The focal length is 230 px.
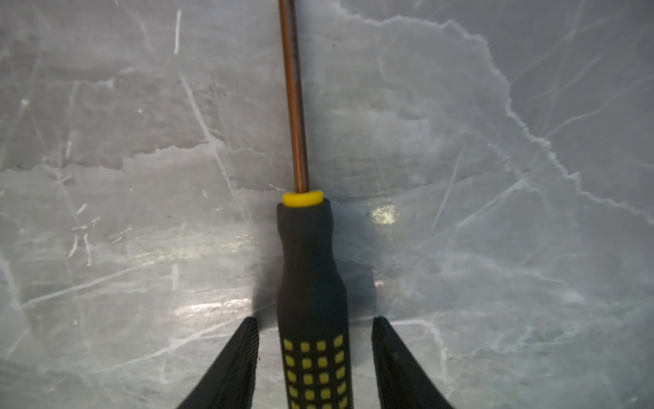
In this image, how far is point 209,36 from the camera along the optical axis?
0.243ft

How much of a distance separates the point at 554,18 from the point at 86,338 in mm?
213

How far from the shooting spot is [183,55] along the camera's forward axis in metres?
0.075

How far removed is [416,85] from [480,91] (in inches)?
0.90

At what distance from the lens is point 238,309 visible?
9.9cm

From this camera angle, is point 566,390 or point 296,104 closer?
point 296,104

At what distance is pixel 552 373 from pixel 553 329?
0.083 feet

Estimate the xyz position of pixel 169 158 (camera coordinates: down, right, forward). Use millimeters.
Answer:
(-13, -55, 83)

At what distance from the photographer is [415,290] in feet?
0.324

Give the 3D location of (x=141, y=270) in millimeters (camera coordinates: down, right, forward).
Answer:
(27, -73, 93)

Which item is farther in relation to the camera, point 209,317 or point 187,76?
point 209,317

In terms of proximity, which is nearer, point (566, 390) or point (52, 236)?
point (52, 236)

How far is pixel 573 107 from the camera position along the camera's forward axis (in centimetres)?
8.2

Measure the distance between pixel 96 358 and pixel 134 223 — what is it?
6.6cm

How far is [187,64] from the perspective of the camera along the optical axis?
2.99 inches

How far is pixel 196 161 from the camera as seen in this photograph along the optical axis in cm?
8.3

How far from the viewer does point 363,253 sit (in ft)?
0.308

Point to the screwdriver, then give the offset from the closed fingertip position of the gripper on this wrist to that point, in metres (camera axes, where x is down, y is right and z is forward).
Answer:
[311, 265], offset (-0.030, -0.002, -0.020)
